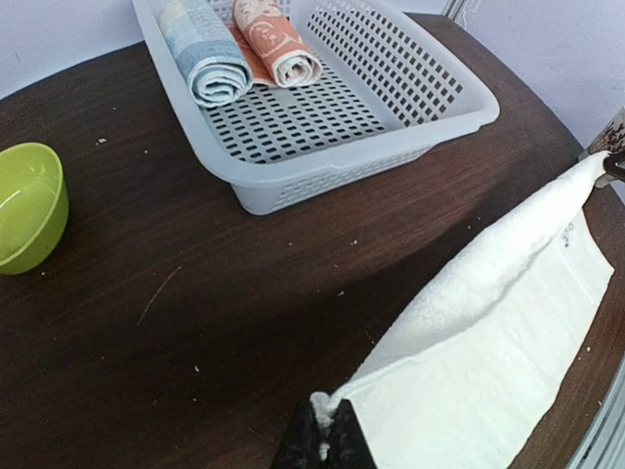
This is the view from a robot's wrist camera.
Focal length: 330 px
[INFO] camera depth of the spot at pixel (x=468, y=423): 0.215 m
[INFO] camera-to-spot at pixel (x=246, y=363) distance: 0.214 m
[INFO] less depth (the spot at pixel (x=554, y=177) vs the spot at pixel (x=366, y=53)): The spot at pixel (x=366, y=53)
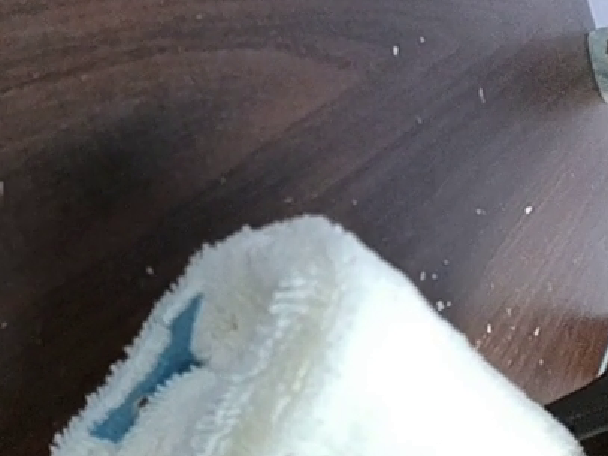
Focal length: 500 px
[INFO] camera depth of the spot at pixel (x=96, y=145): 0.091 m
[INFO] camera-to-spot at pixel (x=120, y=317) distance: 0.092 m
[INFO] less depth (the spot at pixel (x=194, y=141) vs the spot at pixel (x=302, y=201)): The spot at pixel (x=194, y=141)
